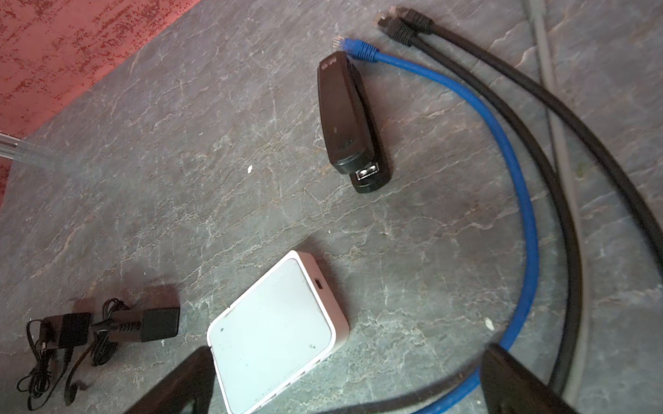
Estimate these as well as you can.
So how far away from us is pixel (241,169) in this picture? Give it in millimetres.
283 mm
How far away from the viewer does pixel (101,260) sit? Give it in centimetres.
36.7 cm
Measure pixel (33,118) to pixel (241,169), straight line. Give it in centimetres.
65.1 cm
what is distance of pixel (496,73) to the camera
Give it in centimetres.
18.4 cm
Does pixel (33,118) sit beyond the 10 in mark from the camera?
yes
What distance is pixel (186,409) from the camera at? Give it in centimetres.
8.2 cm
